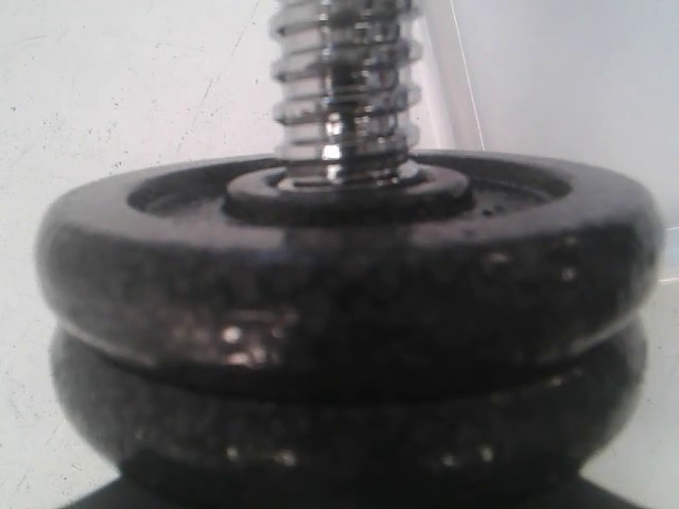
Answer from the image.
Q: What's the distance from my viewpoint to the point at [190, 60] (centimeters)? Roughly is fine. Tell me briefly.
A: About 24 centimeters.
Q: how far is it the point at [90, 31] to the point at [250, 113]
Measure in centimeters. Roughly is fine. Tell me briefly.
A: Somewhere around 11 centimeters.
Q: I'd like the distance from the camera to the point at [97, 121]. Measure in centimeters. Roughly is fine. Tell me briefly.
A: Estimated at 25 centimeters.
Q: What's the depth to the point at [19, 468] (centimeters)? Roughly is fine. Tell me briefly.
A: The point at [19, 468] sits about 22 centimeters away.
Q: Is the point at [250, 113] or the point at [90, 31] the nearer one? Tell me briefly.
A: The closer one is the point at [250, 113].
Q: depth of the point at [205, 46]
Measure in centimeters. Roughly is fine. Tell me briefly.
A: Close to 24 centimeters.
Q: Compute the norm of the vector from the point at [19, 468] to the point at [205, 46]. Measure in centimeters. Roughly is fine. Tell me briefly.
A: Roughly 20 centimeters in a straight line.
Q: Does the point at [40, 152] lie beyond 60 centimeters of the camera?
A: No
